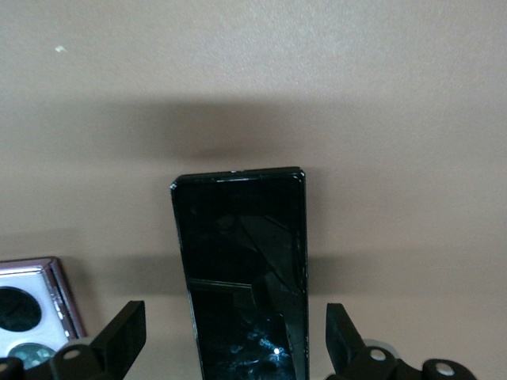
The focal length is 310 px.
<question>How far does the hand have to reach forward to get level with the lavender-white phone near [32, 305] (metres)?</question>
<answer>0.010 metres forward.</answer>
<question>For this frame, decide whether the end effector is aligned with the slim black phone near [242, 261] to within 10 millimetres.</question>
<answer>Nope</answer>
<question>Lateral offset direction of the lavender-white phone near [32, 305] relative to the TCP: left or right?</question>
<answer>Going by the photo, left.</answer>
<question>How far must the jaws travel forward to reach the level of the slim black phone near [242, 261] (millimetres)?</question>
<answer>6 millimetres along the approach axis.</answer>
